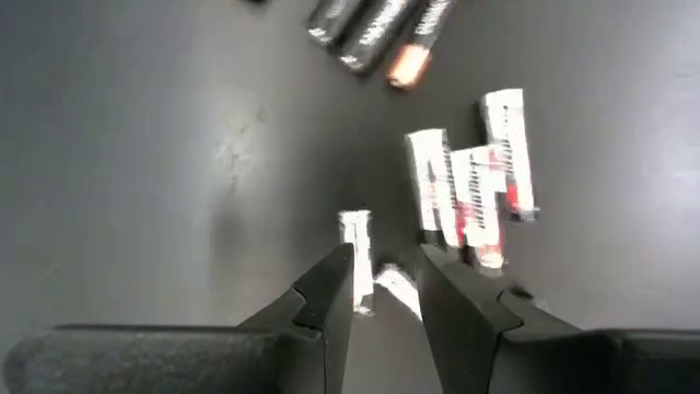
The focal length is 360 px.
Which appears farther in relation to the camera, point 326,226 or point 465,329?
point 326,226

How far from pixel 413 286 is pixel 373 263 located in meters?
0.018

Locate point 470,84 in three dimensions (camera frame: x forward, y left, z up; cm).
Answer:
(13.3, -4.4, 4.3)

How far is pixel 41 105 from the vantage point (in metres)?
0.125

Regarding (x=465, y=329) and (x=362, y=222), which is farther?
(x=362, y=222)

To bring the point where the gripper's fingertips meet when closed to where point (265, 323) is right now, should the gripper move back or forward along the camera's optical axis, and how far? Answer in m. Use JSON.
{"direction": "back", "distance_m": 0.050}

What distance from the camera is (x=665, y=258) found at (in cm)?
14.8

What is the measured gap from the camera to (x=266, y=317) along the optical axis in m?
0.062

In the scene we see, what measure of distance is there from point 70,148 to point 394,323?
0.456 feet

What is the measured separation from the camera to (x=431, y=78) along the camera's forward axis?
131 mm

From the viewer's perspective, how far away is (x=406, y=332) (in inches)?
5.72

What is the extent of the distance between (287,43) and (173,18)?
40 mm

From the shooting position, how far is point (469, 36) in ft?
0.427

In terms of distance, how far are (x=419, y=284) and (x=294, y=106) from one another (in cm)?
7.7

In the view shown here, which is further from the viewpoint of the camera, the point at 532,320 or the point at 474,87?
the point at 474,87

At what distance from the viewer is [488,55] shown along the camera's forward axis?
5.18 inches

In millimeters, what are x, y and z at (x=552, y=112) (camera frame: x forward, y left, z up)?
(136, -77, 34)

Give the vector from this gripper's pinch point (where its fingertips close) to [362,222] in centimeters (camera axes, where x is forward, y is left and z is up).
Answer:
(2.7, 0.6, 1.0)

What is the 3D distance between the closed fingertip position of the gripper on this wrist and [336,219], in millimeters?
34

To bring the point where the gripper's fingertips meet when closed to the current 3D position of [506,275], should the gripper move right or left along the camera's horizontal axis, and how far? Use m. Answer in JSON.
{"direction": "right", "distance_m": 0.053}

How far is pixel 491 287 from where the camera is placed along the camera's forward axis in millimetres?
75

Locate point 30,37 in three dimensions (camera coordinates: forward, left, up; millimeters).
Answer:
(121, 112, 56)

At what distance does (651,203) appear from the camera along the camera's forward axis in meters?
0.144

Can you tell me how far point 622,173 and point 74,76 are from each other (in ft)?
0.692

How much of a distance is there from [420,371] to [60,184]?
0.518ft
